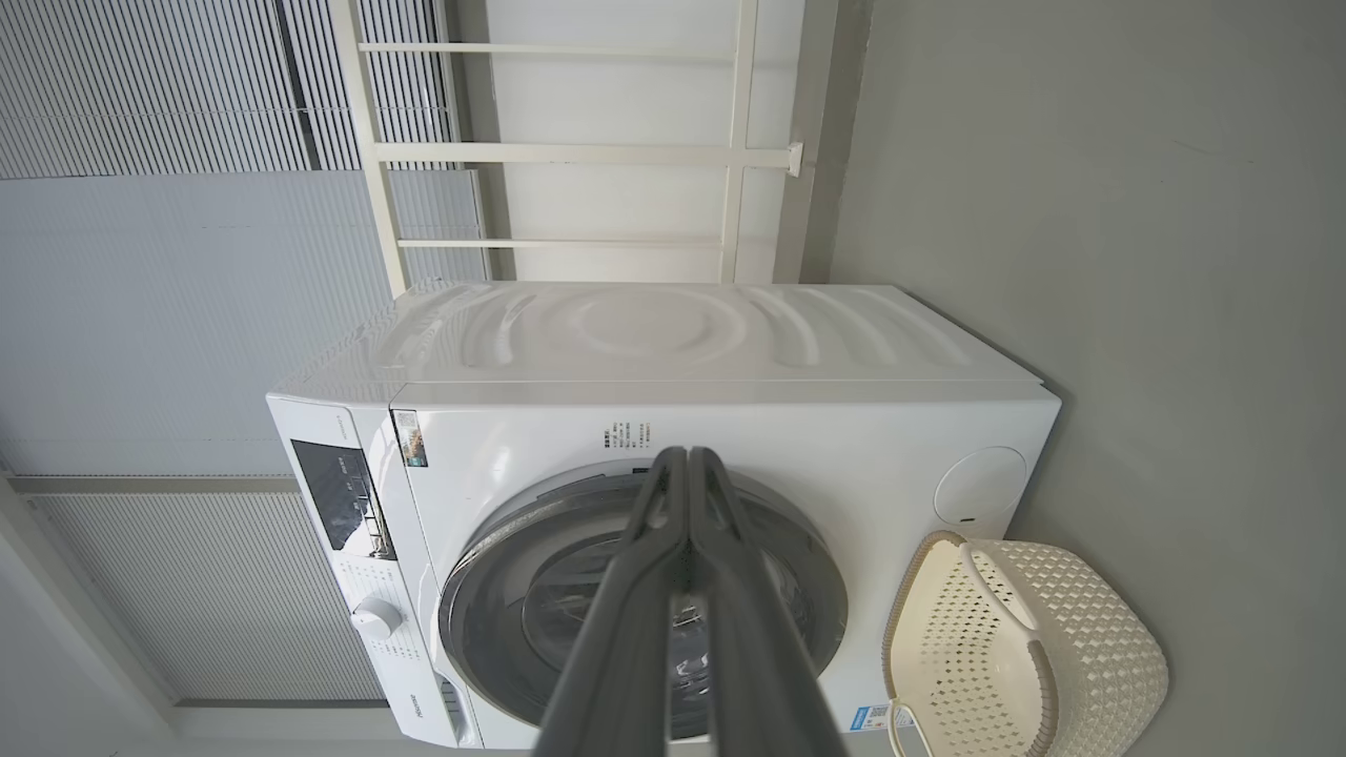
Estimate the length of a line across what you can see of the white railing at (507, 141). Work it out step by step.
Real span ≈ 77.9 cm
Edge pixels: (358, 148), (747, 132)
Span in pixels = sqrt((747 - 358)^2 + (148 - 132)^2) = 389 px
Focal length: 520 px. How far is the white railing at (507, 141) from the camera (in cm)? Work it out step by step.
Depth = focal length * real span / span in pixels = 520 * 77.9 / 389 = 104.1 cm
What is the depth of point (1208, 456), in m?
0.382
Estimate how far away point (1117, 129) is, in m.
0.453
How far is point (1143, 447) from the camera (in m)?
0.439
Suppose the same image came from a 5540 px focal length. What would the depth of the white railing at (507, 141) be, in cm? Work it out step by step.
Depth = focal length * real span / span in pixels = 5540 * 77.9 / 389 = 1109.4 cm
